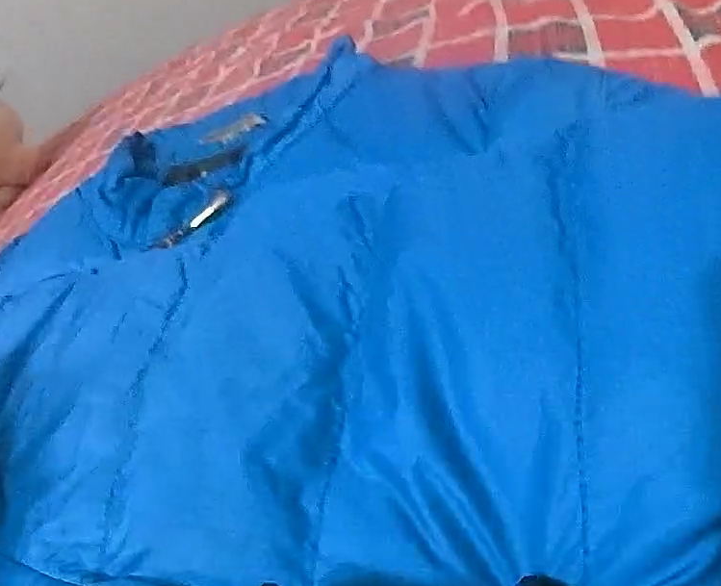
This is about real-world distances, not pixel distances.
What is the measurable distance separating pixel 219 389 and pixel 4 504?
10.7 centimetres

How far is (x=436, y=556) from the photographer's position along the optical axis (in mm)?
107

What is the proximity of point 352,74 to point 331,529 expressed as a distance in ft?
0.749

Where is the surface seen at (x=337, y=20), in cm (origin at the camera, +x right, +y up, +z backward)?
(-2.1, 22.5, -44.7)

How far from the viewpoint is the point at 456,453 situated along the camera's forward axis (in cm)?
11.6

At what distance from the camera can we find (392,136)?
0.235m

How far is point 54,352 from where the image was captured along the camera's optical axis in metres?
0.225

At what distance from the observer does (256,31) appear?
0.546 m

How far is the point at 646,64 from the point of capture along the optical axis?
0.235m

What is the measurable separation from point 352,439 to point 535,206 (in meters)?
0.072

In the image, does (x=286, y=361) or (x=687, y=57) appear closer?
(x=286, y=361)

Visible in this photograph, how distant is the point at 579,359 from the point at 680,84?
177 millimetres

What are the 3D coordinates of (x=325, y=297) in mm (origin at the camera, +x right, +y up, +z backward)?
(-10, -1, -170)

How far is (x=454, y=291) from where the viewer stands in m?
0.139

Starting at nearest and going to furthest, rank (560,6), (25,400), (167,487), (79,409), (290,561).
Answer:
(290,561) < (167,487) < (79,409) < (25,400) < (560,6)

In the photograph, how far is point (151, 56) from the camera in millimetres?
1055

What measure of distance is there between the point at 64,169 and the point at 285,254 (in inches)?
17.83

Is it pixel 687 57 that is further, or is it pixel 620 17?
pixel 620 17

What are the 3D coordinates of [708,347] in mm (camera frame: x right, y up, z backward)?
(60, -7, -90)

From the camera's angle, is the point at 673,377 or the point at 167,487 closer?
the point at 673,377

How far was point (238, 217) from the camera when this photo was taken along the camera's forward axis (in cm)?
23.9

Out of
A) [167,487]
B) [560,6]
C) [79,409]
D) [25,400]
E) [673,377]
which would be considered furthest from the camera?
[560,6]
